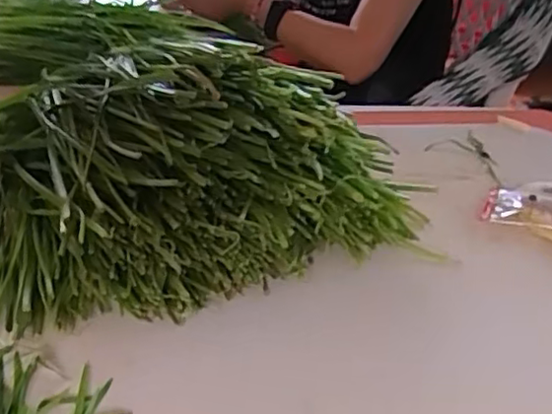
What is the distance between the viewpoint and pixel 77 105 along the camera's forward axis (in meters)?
0.40

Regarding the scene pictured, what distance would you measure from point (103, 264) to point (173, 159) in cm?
6.9

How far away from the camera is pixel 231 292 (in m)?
0.37

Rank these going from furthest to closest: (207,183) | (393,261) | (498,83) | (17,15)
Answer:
(498,83), (17,15), (393,261), (207,183)

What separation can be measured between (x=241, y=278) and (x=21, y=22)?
46.6 cm

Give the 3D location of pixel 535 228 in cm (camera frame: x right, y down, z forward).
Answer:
(17.7, 1.5, 46.1)

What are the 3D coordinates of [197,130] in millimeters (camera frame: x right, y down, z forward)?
(-44, -42, 348)

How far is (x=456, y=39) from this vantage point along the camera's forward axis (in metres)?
1.27

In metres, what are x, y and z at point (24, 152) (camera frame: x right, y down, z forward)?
(-0.169, -0.037, 0.411)

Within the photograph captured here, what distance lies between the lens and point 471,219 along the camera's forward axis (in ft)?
1.58

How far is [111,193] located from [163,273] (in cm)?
5.2

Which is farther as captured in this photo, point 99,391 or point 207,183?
point 207,183

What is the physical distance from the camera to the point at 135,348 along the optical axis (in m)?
0.33

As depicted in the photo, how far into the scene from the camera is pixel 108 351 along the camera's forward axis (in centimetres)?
32.8

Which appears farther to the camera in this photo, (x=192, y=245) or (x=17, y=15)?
(x=17, y=15)

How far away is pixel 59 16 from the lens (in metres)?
0.69

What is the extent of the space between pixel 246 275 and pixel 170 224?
0.06 meters

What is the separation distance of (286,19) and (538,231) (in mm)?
598

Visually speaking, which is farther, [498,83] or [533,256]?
[498,83]

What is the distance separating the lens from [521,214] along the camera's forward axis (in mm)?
471

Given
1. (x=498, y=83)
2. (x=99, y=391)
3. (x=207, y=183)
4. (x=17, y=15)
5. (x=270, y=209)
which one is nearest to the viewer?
(x=99, y=391)

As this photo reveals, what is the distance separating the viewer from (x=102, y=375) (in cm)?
31.5

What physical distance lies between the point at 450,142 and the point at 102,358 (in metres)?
0.39
